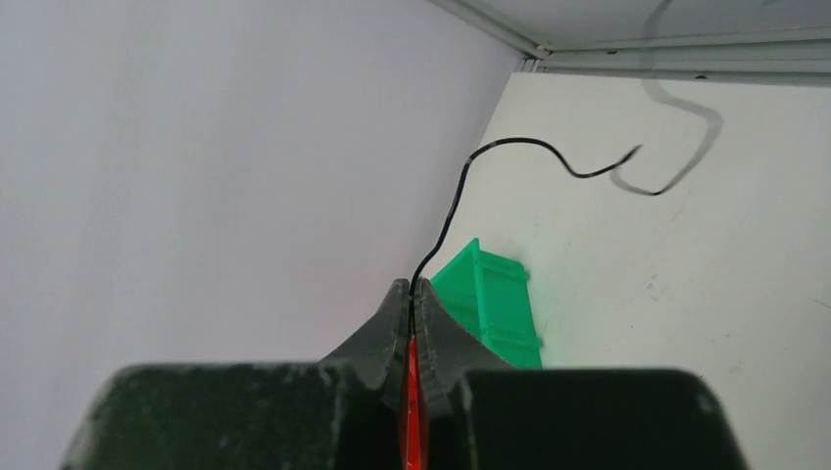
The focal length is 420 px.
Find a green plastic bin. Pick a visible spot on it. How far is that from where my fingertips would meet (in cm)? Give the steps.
Where the fingertips would meet: at (412, 289), depth ≈ 14.9 cm
Green plastic bin: at (480, 284), depth ≈ 48.1 cm
Forward = object depth - fingertip depth = 48.1 - 14.9 = 33.2 cm
Right of the fingertips ≈ 7.4 cm
Down from the fingertips ≈ 3.4 cm
Distance = √(forward² + right² + down²) = √(33.2² + 7.4² + 3.4²) = 34.2 cm
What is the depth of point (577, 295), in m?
0.45
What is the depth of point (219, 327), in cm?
78.2
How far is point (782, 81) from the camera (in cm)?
33.8
